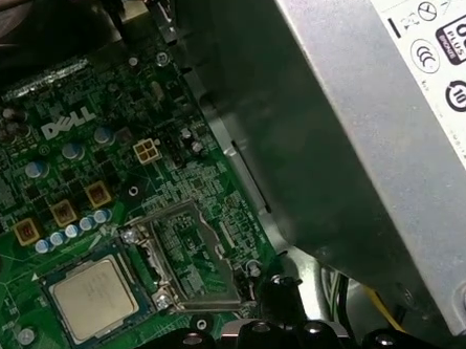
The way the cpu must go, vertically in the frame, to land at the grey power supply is up.
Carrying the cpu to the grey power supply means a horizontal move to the right in the frame.
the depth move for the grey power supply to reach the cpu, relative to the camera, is farther
